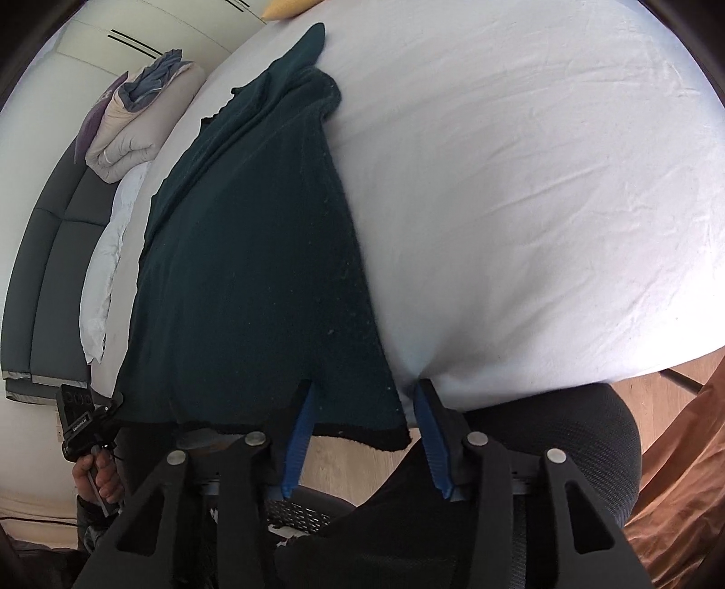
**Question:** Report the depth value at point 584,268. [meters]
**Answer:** 0.076

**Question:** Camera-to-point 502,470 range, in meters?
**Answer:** 0.061

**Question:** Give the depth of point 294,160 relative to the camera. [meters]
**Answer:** 0.161

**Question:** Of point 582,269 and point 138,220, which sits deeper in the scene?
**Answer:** point 138,220

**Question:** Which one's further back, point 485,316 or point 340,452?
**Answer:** point 340,452

